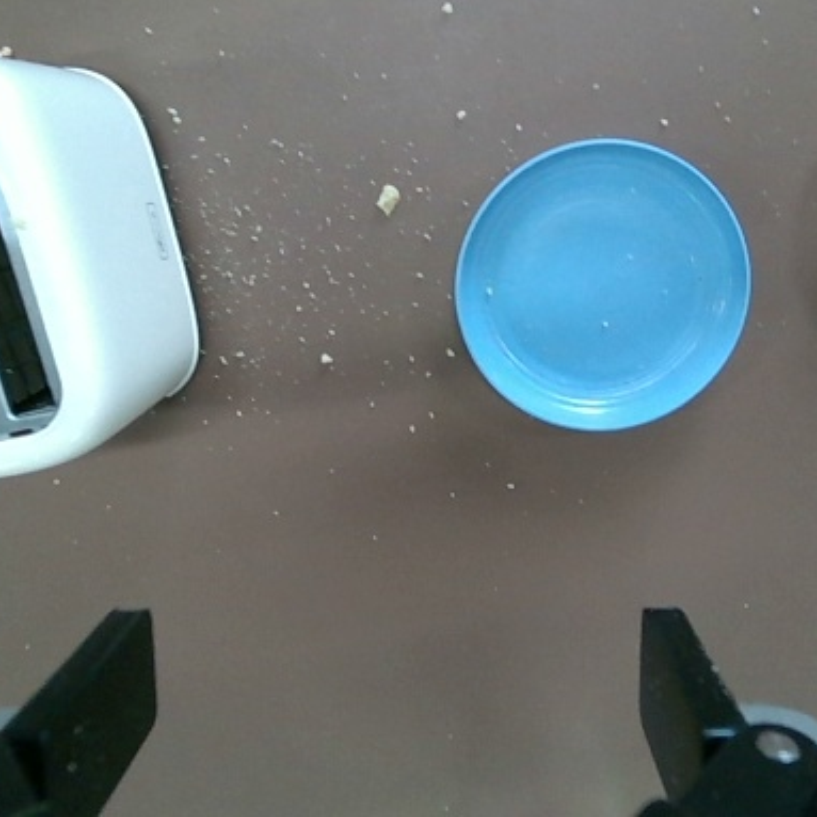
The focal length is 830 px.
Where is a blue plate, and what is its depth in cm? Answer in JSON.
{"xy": [604, 257], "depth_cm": 56.4}
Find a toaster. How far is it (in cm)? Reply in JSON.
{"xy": [15, 161], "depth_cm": 40.6}
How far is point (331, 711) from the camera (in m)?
0.644
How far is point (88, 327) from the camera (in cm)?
42.8
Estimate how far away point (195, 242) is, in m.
0.572
